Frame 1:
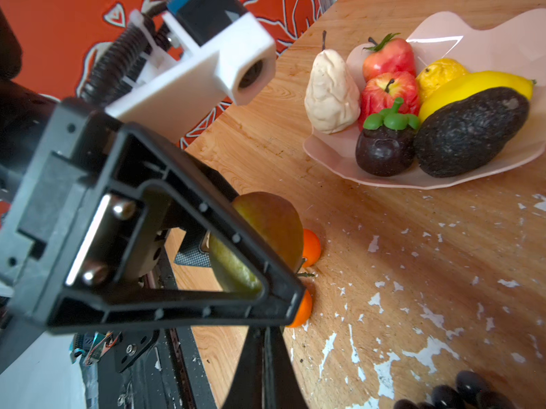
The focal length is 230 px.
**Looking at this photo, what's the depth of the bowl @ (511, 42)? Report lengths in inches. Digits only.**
9.9

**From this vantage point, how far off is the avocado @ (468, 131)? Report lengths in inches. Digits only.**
7.0

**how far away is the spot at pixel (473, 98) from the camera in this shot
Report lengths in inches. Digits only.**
7.0

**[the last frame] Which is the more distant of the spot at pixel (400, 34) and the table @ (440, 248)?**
spot at pixel (400, 34)

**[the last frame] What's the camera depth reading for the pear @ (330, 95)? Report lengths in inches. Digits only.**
10.4

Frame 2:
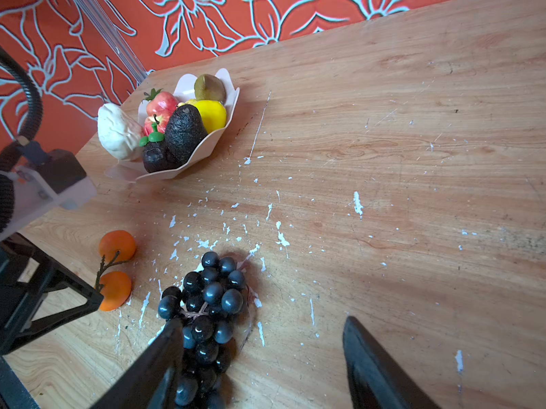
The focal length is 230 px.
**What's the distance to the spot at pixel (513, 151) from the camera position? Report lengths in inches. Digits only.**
9.2

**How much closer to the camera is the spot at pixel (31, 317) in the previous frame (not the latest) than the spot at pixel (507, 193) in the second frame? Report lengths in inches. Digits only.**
5.6

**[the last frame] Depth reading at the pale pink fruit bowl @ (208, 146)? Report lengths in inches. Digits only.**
12.9

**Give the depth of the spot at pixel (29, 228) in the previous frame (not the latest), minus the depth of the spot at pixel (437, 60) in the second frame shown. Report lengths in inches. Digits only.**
-10.2

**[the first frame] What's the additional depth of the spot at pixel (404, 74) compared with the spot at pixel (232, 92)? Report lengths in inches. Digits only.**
6.3

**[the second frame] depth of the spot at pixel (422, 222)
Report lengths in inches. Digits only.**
8.9

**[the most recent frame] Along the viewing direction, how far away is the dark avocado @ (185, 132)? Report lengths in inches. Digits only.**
11.7

